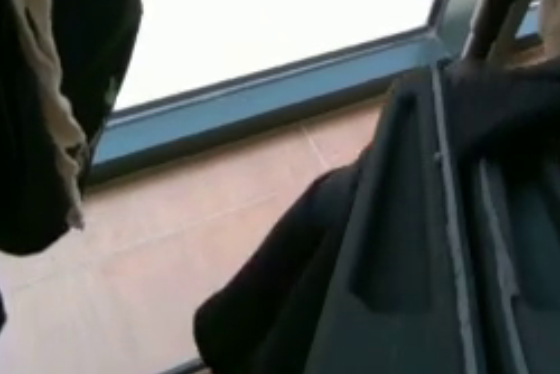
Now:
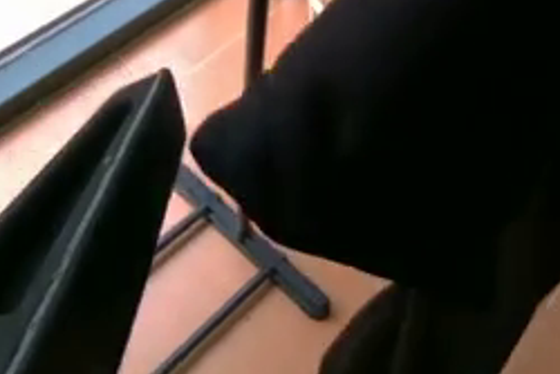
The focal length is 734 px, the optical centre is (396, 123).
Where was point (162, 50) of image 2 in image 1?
[346, 131]
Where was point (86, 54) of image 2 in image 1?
[276, 112]
